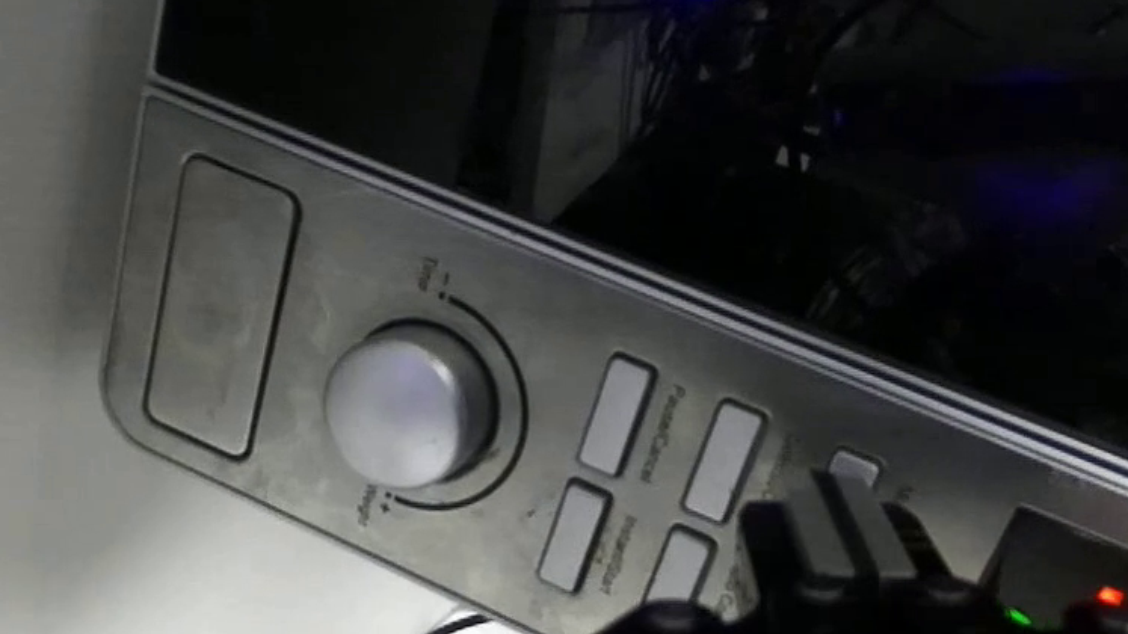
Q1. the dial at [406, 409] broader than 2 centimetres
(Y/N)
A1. Y

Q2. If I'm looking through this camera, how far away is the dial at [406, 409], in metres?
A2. Its depth is about 0.208 metres.

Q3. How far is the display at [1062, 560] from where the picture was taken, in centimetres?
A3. The depth is 18.7 centimetres.

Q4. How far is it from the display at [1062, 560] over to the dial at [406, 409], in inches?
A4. Roughly 4.7 inches in a straight line.

